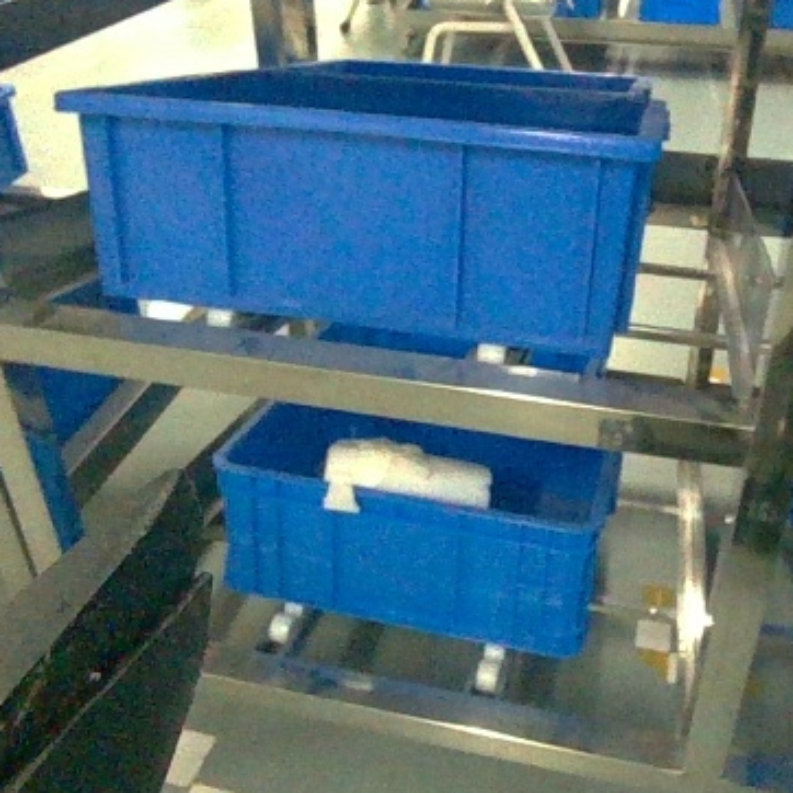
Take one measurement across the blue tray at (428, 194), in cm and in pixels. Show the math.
Real size ≈ 44.3 cm
Endpoints: (86, 151), (642, 221)
Size in the image = √((642 − 86)² + (221 − 151)²) = 560 px
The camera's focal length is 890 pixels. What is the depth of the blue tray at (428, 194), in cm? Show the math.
Distance from the camera = focal length × real size / size in the image = 890 × 44.3 / 560 = 70.4 cm
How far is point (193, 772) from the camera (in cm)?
109.5
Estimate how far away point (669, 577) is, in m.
1.329
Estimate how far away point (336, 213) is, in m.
0.677
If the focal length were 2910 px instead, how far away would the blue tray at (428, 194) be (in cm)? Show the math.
Distance from the camera = focal length × real size / size in the image = 2910 × 44.3 / 560 = 230.2 cm
